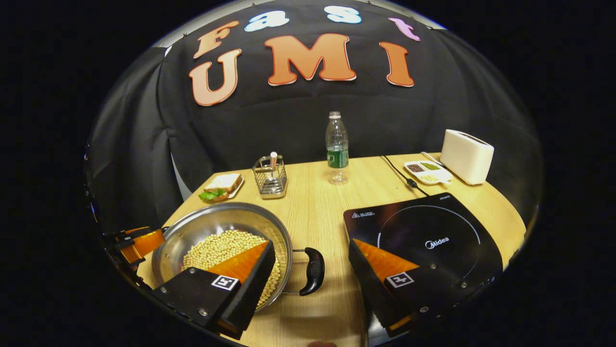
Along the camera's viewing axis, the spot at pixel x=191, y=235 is two hundred forty-three millimetres out.
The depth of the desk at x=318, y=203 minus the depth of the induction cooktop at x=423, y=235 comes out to two hundred four millimetres.
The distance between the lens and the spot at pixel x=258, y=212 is two hundred sixty-two millimetres.
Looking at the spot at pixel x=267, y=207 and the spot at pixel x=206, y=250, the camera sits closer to the spot at pixel x=206, y=250.
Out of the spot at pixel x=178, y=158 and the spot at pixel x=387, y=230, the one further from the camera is the spot at pixel x=178, y=158.
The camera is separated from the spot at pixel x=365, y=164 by five hundred sixty-one millimetres.
